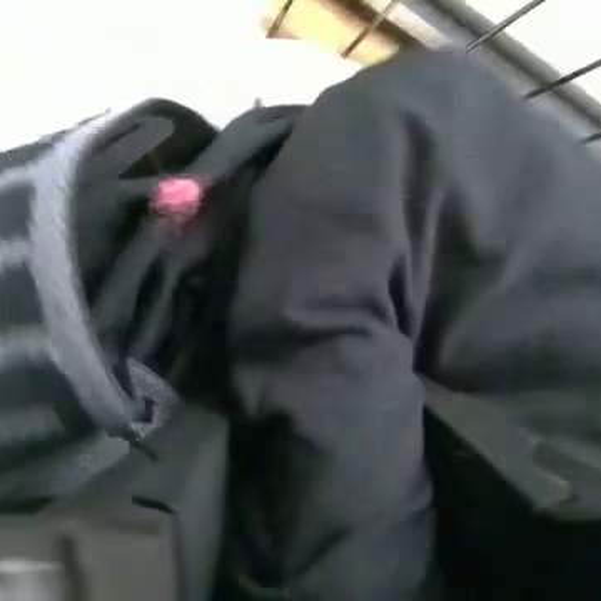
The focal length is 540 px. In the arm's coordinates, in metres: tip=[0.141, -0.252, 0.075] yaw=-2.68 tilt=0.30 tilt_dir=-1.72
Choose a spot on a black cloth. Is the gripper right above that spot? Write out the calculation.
Black cloth: pixel (433, 286)
Going straight down, the gripper lands at: (328, 393)
Error right in the picture ≈ 0.018 m
Error up in the picture ≈ 0.022 m
Picture right, in the arm's axes = (cos(yaw), sin(yaw)) = (cos(-2.68), sin(-2.68)) = (-0.895, -0.445)
Picture up, in the arm's axes = (-sin(yaw), cos(yaw)) = (0.445, -0.895)
Move = error right · picture right + error up · picture up = 0.018 · (-0.895, -0.445) + 0.022 · (0.445, -0.895) = (-0.006, -0.028) m
Target = tip + move = (0.141, -0.252) + (-0.006, -0.028) = (0.135, -0.280) m
Distance to move = √((-0.006)² + (-0.028)²) = 0.029 m
Lined up (within 0.02 m)? 0.029 ≥ 0.02, so no
